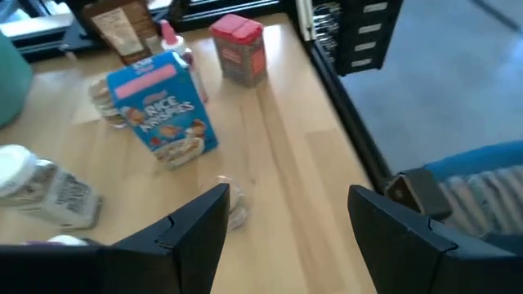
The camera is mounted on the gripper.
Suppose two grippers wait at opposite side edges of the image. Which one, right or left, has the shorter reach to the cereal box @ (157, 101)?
left
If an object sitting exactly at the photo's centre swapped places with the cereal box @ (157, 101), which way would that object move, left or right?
left
